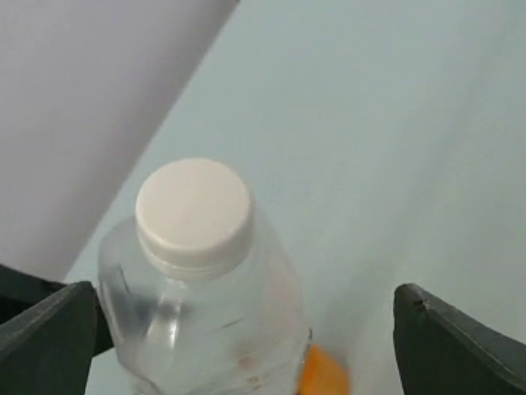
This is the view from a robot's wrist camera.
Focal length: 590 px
Edge to edge, how wide is the white cap?
A) 2.4 in
B) 3.7 in
C) 1.5 in
C
Compute the norm of the vector from the white cap @ column 196, row 204 to the large bottle @ column 199, row 286.
A) 1.3 in
B) 2.5 in
C) 4.7 in
D) 0.7 in
A
